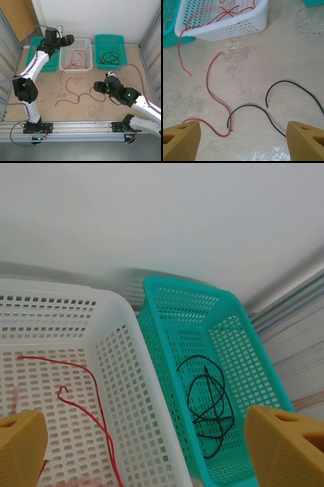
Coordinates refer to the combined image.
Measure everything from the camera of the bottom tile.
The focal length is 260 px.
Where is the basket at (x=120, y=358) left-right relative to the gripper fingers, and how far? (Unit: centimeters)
left: 3.4
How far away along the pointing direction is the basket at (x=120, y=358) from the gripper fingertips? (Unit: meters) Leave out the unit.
0.261
